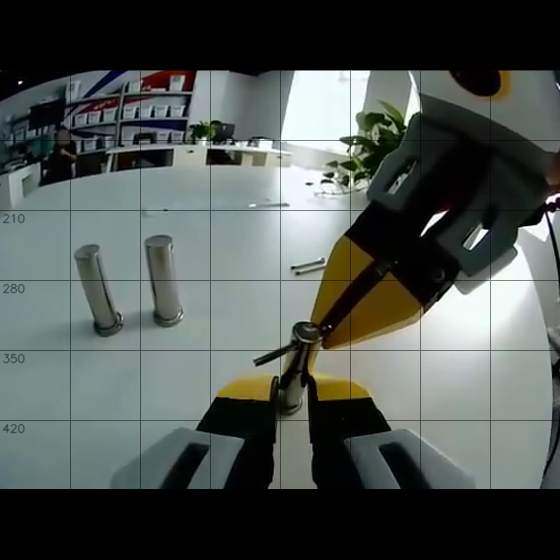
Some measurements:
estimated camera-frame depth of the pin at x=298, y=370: 11 cm
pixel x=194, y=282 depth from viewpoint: 22 cm
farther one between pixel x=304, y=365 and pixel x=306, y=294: pixel x=306, y=294
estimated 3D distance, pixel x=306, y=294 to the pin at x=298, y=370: 13 cm
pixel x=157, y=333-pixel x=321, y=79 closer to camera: pixel x=157, y=333
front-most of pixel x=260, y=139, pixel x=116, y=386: pixel x=116, y=386
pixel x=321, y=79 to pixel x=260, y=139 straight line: 153 cm
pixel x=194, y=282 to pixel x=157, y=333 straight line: 7 cm
